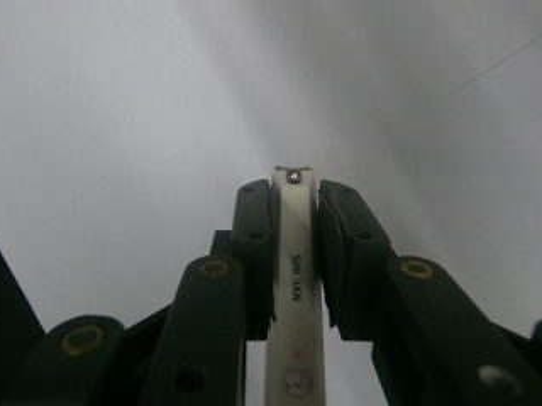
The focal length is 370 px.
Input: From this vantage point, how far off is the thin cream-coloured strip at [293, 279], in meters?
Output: around 0.090 m
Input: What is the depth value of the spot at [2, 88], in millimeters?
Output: around 170 mm
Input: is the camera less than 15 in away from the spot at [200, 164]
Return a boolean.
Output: true
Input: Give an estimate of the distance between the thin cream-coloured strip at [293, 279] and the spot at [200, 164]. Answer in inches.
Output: around 3.6 in
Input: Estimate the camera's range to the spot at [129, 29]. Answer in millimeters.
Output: around 167 mm
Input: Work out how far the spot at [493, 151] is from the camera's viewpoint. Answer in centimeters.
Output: around 15.7 cm
